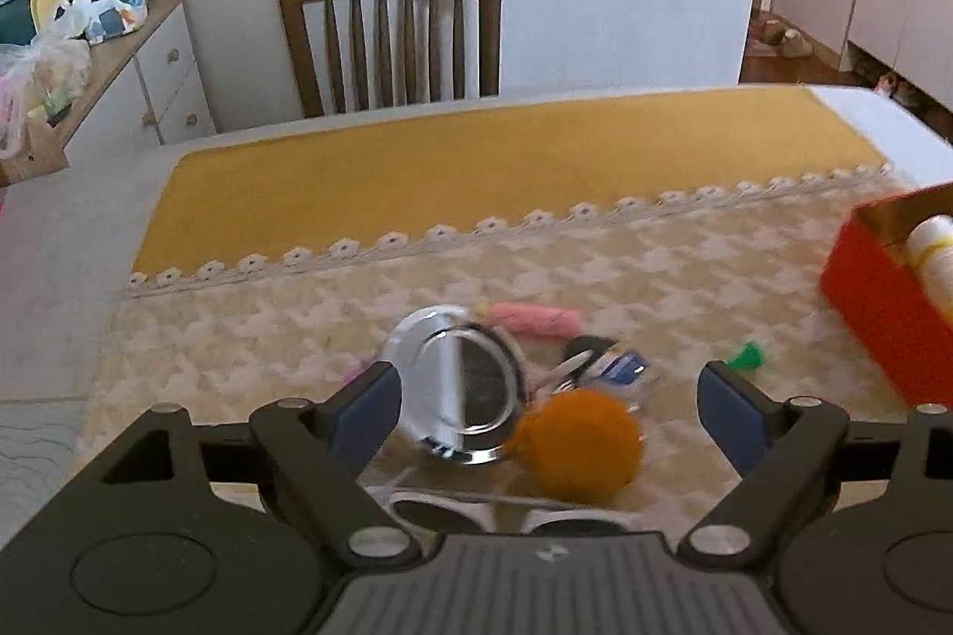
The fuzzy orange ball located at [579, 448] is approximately 5.2 centimetres in width.
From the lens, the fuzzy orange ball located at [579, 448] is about 24.0 centimetres away.
